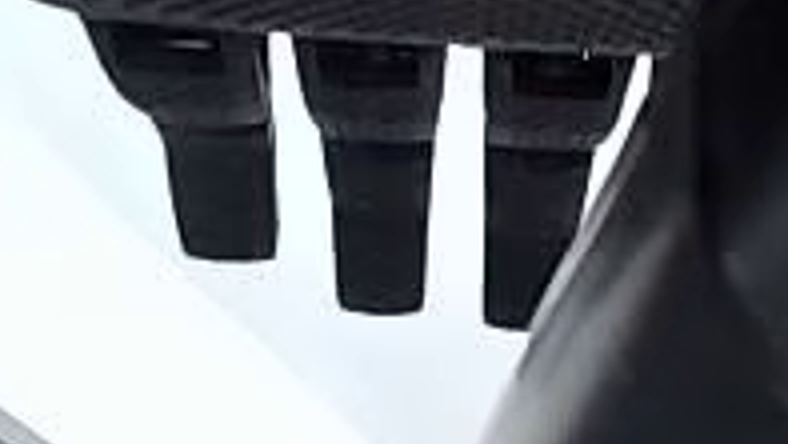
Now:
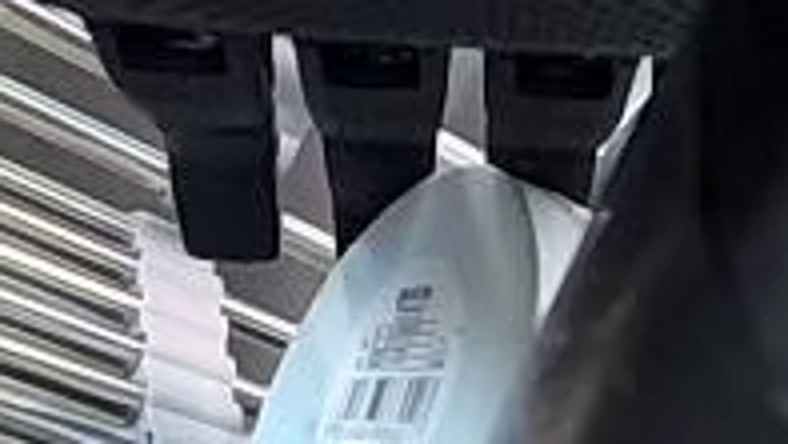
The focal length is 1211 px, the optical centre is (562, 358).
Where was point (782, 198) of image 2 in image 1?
on the gripper
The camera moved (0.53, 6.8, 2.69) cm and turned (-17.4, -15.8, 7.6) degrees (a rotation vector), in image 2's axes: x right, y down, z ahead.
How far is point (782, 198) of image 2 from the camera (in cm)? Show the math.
In image 1: it moves with the camera, so can't triangulate
Depth by eye ~ 5.8 cm
